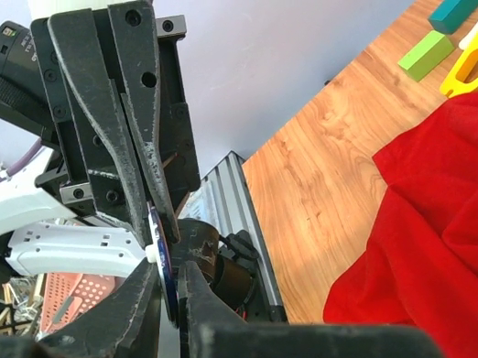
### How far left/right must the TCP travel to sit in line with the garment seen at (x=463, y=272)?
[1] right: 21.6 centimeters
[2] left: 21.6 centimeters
[1]

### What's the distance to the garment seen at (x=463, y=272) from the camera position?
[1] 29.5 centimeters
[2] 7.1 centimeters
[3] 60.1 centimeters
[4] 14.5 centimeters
[1]

